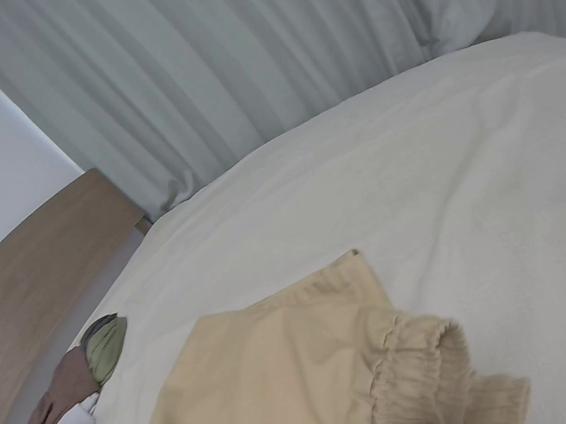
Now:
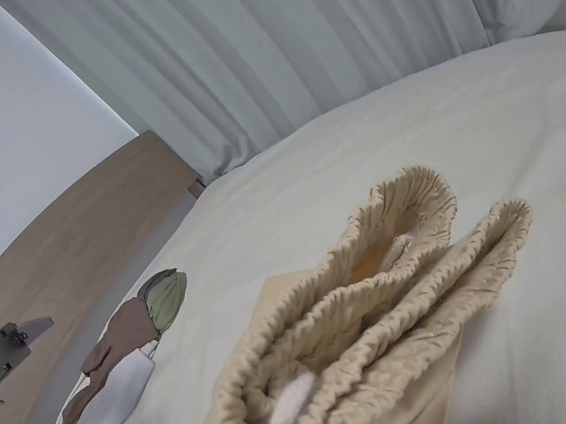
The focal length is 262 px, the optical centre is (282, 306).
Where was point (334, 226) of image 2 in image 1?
[266, 262]
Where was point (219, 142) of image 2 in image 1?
[164, 178]
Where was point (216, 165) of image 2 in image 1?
[163, 201]
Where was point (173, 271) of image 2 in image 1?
[114, 316]
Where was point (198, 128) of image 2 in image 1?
[143, 164]
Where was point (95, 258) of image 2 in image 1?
[40, 304]
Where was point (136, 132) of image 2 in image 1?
[81, 170]
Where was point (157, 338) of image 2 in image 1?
[97, 390]
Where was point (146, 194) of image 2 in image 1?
[91, 235]
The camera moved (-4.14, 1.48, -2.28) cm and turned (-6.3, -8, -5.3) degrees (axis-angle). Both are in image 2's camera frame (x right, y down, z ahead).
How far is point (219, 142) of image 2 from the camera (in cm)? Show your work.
Same point in image 1: (164, 178)
Lens distortion: too large to triangulate
Estimated depth ~ 115.8 cm
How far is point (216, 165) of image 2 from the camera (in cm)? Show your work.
Same point in image 1: (163, 201)
Lens distortion: too large to triangulate
Estimated depth ~ 124.9 cm
